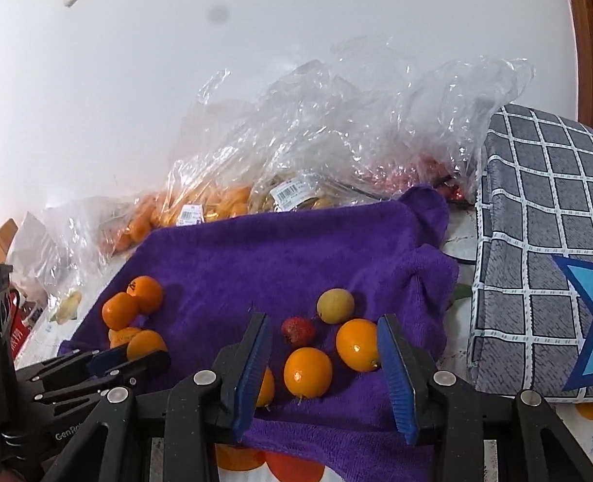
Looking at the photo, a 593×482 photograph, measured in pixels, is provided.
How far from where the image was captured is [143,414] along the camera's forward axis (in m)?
0.066

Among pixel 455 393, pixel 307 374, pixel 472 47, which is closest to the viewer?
pixel 455 393

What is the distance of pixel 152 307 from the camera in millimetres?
284

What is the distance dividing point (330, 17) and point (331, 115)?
0.151 meters

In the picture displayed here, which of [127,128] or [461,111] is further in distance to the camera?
[127,128]

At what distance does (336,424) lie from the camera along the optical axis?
153 millimetres

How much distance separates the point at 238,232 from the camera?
1.088 feet

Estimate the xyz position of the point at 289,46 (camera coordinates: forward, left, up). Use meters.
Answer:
(0.353, 0.015, 0.268)

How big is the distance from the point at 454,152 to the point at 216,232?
0.268m

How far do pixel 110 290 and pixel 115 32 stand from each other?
419 mm

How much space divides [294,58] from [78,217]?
389 mm

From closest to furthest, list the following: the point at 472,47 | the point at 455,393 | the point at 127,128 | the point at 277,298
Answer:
the point at 455,393 < the point at 277,298 < the point at 472,47 < the point at 127,128

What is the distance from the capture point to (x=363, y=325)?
17.8 cm

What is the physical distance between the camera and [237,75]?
38.7cm

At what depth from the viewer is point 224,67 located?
382 mm

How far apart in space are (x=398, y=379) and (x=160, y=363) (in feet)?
0.567

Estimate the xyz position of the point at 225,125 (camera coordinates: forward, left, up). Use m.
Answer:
(0.402, 0.105, 0.166)

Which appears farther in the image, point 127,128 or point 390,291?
point 127,128

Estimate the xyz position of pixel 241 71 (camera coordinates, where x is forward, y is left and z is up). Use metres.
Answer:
(0.382, 0.084, 0.245)

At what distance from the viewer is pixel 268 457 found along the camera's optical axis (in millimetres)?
152

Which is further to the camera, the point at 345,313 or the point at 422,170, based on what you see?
the point at 422,170

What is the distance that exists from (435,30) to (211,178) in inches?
15.05

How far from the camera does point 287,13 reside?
1.060 ft
